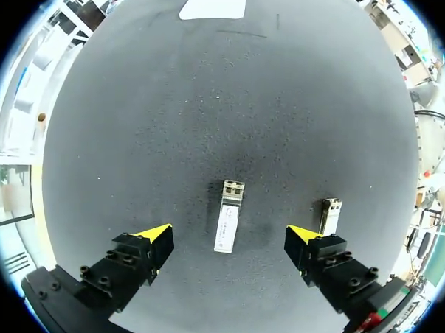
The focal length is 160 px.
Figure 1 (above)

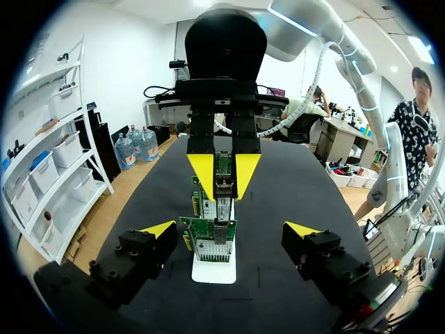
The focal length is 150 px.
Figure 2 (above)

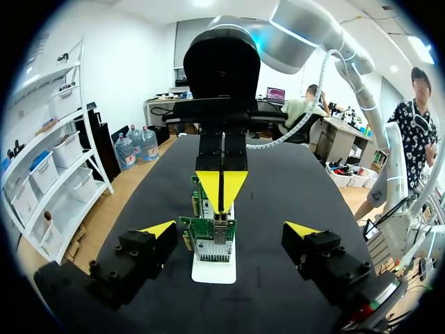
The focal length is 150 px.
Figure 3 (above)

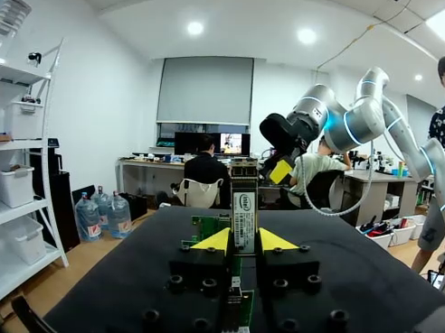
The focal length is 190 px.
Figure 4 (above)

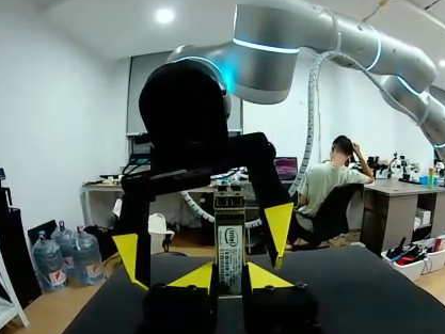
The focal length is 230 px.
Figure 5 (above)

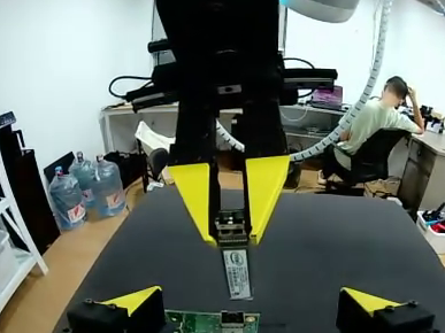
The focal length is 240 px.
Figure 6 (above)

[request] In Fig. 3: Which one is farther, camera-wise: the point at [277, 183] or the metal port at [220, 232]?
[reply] point at [277, 183]
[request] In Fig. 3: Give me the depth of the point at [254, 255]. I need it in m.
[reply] 0.255
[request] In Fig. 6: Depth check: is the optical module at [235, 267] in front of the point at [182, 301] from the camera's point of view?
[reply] yep
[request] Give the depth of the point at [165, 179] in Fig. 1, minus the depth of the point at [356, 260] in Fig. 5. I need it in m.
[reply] -0.351
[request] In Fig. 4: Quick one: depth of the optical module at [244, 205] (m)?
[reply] 0.116
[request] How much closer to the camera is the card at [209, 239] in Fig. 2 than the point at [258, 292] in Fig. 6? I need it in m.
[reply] 0.142
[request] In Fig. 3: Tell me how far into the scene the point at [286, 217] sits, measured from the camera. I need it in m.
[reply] 0.336
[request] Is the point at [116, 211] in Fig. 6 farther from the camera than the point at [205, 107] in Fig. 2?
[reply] yep
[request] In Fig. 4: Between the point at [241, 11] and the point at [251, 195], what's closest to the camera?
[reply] point at [251, 195]
